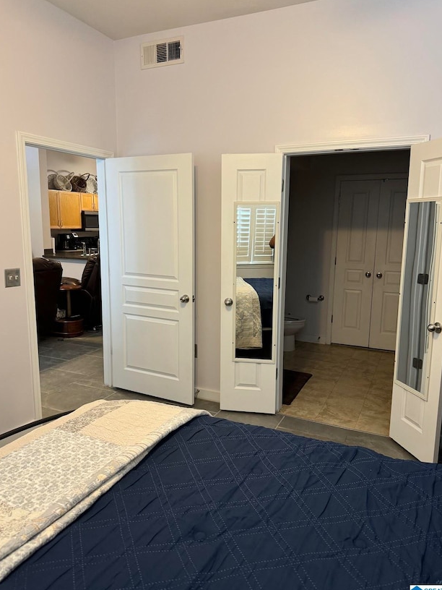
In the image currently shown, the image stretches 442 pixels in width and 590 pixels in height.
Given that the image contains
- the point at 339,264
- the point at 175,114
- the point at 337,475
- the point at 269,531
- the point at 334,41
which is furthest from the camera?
the point at 339,264

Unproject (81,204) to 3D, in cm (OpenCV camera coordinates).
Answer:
(-261, -168, 792)

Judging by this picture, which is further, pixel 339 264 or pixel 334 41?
pixel 339 264

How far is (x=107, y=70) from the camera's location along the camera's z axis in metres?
3.65

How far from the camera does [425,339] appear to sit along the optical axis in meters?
2.78

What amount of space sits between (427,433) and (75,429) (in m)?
2.16

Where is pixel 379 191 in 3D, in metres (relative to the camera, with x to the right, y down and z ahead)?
(1.94, -1.27, 5.17)

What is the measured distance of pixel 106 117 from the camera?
145 inches

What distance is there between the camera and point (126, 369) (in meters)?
3.93

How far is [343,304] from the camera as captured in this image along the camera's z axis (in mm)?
5492

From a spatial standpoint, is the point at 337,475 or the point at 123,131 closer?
the point at 337,475

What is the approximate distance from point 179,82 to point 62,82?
92 centimetres

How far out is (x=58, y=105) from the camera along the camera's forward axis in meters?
3.17

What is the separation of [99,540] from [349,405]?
2.91 meters

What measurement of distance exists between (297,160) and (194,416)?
4081mm

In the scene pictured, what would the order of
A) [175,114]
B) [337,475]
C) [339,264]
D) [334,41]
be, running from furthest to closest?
[339,264]
[175,114]
[334,41]
[337,475]

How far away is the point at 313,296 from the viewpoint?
5627mm

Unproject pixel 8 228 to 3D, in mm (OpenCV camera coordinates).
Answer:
(-1418, -445, 2830)

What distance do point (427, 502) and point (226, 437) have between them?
0.78 m

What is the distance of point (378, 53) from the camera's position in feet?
9.40

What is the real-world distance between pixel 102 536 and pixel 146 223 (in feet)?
8.96

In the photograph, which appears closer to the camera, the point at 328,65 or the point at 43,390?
the point at 328,65

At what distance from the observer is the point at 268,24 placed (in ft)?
10.3
